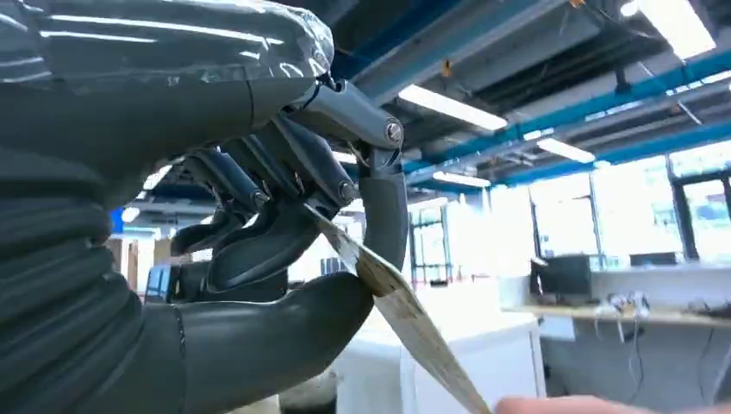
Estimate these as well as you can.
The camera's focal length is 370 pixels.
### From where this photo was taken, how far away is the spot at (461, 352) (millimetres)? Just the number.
334

